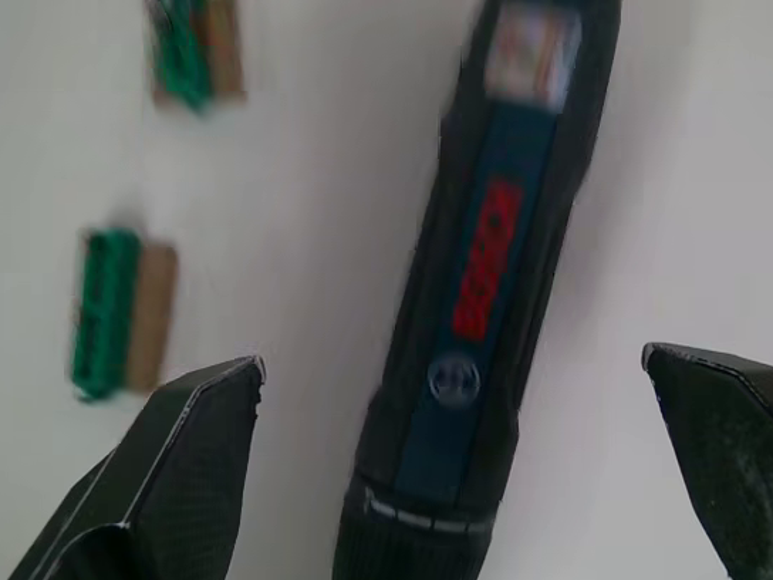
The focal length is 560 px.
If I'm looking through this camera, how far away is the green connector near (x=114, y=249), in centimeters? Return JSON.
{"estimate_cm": 14.9}
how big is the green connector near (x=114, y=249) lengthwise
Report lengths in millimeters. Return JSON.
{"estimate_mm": 46}
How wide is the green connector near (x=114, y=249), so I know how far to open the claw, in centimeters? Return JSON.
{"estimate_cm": 1.3}
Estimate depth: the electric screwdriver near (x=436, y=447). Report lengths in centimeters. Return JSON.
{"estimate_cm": 11.7}
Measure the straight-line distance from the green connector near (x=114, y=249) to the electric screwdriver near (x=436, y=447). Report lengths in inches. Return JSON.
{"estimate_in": 4.0}
